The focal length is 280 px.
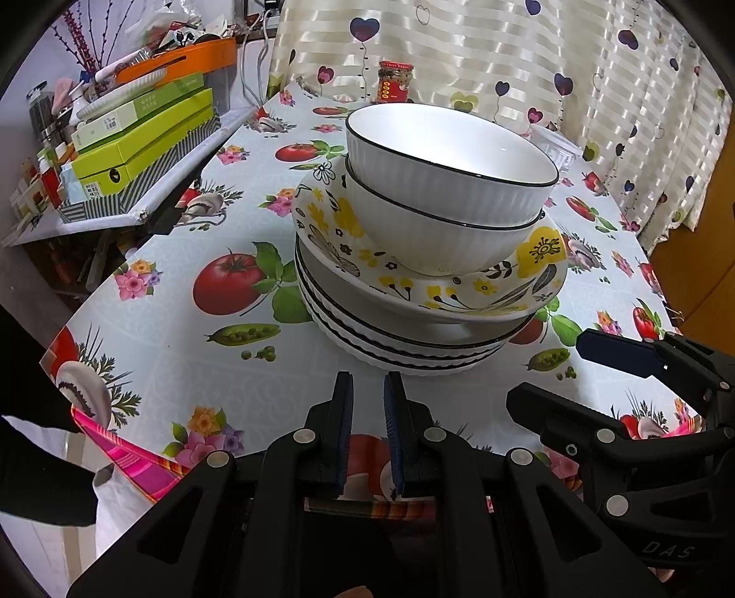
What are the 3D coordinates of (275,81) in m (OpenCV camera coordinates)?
(-0.191, -0.482, 0.432)

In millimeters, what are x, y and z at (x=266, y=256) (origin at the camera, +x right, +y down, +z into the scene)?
(-88, -46, 238)

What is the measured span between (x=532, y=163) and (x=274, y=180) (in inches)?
11.39

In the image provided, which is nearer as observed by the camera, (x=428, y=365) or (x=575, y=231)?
(x=428, y=365)

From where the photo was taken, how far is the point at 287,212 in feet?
0.906

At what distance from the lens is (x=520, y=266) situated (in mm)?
169

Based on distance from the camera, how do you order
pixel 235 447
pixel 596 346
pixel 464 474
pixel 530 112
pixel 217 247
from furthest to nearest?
pixel 530 112 → pixel 217 247 → pixel 235 447 → pixel 596 346 → pixel 464 474

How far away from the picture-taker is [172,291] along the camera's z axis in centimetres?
20.8

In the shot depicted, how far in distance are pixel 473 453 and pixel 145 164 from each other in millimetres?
489

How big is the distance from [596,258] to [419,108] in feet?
1.069

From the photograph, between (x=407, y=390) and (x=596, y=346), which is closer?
(x=596, y=346)

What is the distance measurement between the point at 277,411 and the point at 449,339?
11.3 cm

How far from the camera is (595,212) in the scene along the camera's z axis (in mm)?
388

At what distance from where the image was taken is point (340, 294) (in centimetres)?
13.7

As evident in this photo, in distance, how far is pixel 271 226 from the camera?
0.861 feet

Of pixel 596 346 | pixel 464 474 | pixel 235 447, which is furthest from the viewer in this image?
pixel 235 447

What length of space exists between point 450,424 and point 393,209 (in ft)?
0.442

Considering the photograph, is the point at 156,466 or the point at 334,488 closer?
the point at 334,488

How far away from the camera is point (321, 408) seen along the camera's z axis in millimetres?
97

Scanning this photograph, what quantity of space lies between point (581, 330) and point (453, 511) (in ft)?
0.849

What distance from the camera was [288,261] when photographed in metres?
0.236

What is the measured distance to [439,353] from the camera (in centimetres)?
13.6

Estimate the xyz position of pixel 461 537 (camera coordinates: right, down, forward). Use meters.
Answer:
(0.020, 0.047, 0.041)
